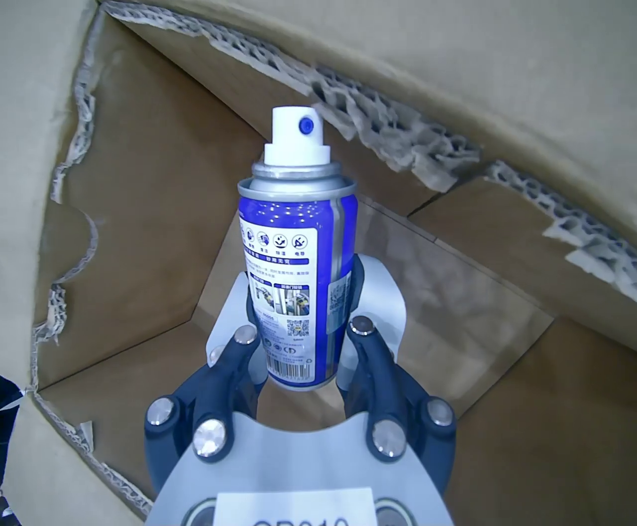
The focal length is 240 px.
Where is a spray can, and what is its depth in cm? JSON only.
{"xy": [297, 207], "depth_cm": 7.3}
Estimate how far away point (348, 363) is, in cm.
8.3
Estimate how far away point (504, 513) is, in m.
0.133
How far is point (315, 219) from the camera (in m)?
0.075
